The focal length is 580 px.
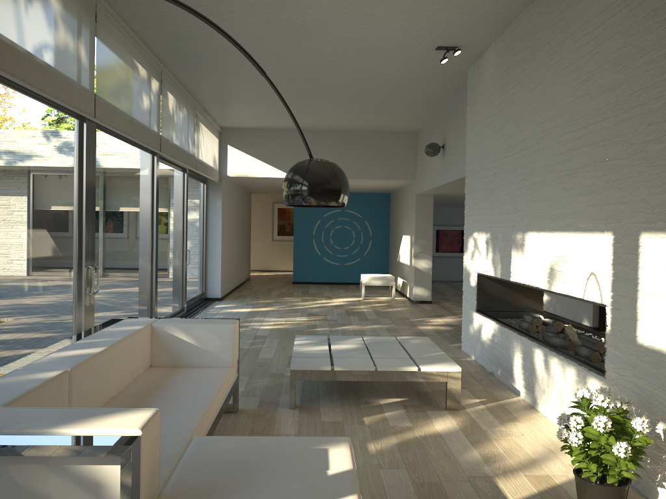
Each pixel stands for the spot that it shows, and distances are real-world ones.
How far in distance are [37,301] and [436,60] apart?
4361 mm

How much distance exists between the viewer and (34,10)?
343 centimetres

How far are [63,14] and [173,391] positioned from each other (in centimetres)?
259

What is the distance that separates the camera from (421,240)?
1028 cm

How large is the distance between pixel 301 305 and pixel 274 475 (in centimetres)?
766

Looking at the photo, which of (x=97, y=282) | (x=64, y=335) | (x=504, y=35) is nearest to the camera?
(x=64, y=335)

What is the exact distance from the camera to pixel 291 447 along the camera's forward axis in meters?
2.37

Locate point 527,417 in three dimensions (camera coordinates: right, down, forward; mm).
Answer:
(1350, 1217, 3997)

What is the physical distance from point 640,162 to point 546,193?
1190 millimetres

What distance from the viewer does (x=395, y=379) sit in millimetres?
4103

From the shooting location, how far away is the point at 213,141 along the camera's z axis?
9484 mm

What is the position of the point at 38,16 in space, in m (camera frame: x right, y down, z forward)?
(-1.78, -1.37, 3.49)

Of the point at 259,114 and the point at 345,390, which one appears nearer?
the point at 345,390

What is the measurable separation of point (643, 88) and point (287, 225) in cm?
1486

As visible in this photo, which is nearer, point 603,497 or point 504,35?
point 603,497

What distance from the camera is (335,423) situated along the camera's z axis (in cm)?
380

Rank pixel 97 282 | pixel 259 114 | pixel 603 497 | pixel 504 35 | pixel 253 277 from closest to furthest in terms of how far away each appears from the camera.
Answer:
1. pixel 603 497
2. pixel 97 282
3. pixel 504 35
4. pixel 259 114
5. pixel 253 277

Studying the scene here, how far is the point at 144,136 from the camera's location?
567cm

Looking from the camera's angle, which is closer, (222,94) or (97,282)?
(97,282)

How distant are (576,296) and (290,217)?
559 inches

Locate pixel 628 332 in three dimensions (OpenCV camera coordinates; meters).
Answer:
(1.53, 0.47, 2.98)

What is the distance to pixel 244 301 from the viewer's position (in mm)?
10132

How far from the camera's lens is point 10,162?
3.32 metres
